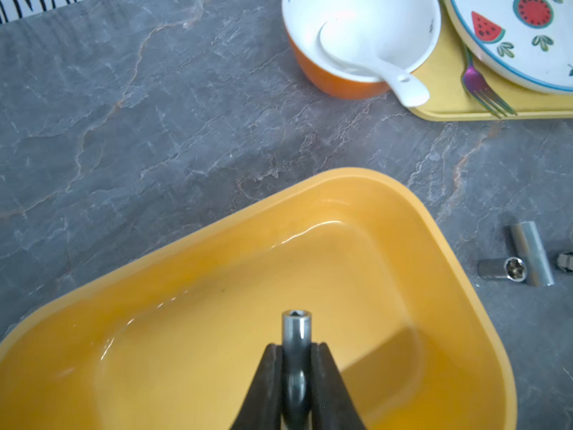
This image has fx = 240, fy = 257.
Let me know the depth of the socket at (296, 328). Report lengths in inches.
approx. 3.1 in
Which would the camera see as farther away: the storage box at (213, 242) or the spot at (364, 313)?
the spot at (364, 313)
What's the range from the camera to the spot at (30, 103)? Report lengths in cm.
approx. 21.8 cm
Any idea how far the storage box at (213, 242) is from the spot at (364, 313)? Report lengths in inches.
approx. 4.9 in
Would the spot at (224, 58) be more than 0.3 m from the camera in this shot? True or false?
false
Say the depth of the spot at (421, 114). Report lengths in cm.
approx. 21.1 cm
